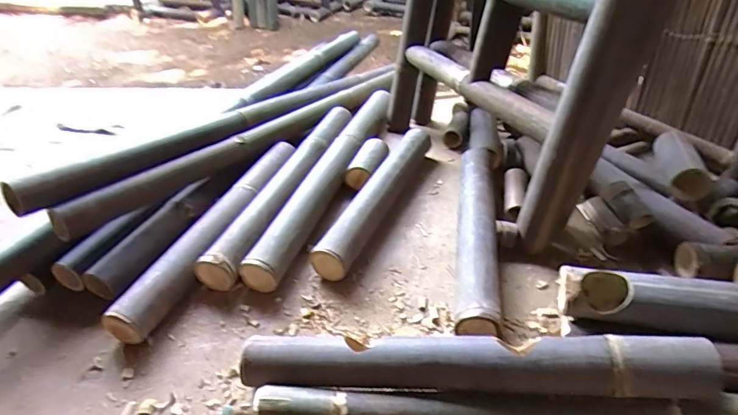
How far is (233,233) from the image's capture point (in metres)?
0.86

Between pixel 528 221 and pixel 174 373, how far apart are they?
0.67 m

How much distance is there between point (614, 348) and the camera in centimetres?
55.8

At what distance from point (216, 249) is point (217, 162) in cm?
24.4

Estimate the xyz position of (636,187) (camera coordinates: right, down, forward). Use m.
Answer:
(0.546, -0.040, 0.911)

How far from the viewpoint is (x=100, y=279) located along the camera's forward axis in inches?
30.97

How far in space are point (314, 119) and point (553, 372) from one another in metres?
0.93

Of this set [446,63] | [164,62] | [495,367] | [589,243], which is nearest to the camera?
[495,367]

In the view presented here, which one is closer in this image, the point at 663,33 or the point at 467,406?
the point at 467,406

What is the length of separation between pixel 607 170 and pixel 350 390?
686mm

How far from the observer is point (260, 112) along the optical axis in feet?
3.92

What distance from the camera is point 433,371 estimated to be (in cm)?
60.3

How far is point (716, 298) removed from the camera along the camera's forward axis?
1.937ft

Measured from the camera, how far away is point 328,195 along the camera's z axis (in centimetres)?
101.6

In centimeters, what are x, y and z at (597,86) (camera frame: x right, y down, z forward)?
(35.6, -18.8, 69.6)

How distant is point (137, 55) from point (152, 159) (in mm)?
1701

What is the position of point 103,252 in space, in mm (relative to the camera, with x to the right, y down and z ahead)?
(-491, 83, 825)

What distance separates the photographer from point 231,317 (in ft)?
2.60

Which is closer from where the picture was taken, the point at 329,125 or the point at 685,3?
the point at 685,3

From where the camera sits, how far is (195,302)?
825mm

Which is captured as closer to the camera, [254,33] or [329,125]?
[329,125]

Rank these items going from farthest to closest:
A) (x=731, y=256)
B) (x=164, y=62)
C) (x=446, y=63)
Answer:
1. (x=164, y=62)
2. (x=446, y=63)
3. (x=731, y=256)

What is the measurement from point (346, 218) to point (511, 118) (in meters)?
0.38
